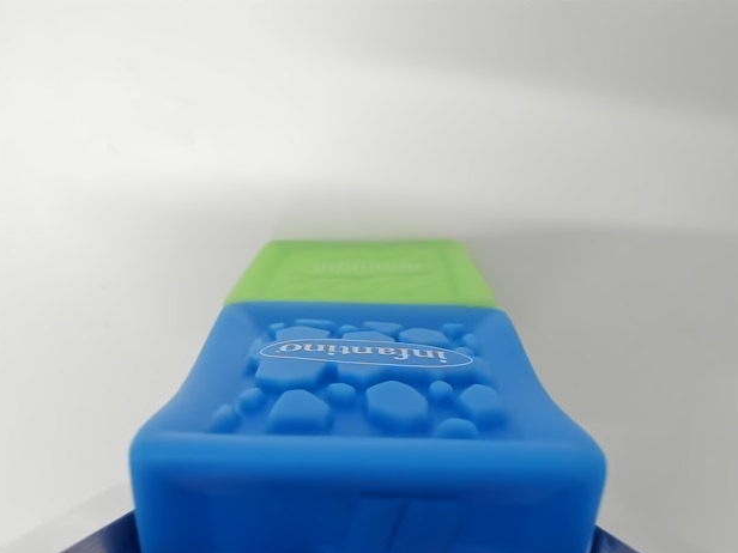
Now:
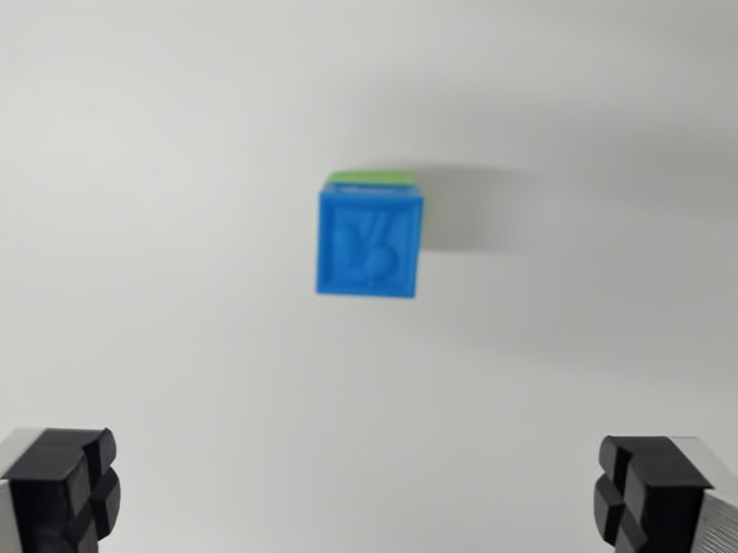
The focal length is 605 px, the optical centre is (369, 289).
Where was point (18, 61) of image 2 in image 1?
out of view
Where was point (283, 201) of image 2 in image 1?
[153, 308]
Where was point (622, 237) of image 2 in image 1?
out of view
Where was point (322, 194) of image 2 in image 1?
[144, 445]
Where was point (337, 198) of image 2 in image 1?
[211, 459]
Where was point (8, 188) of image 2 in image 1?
out of view
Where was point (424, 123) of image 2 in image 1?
[500, 117]
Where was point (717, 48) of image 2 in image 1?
out of view
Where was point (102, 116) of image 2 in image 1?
out of view
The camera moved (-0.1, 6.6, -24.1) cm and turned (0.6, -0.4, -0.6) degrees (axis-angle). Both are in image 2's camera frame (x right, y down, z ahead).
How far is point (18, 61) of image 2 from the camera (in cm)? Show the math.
Same point in image 1: out of view, so can't triangulate
Depth by eye ≈ 39.0 cm
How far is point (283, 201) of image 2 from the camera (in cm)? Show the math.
Same point in image 1: (153, 308)
Lens distortion: small
With the camera's turn undone = (153, 308) rotated by (-0.6, 0.4, 0.6) degrees = (157, 312)
Disparity in x = 157 − 283 = -126 px
Pixels from centre = 157 − 369 = -212 px
Depth = (focal length × move right − pixels from centre × move ahead) / disparity = (605 × (-0.1) − (-212) × (-24.1)) / (-126) = (-60.5 − 5109.2) / (-126) = -5169.7 / (-126) = 41.0 cm
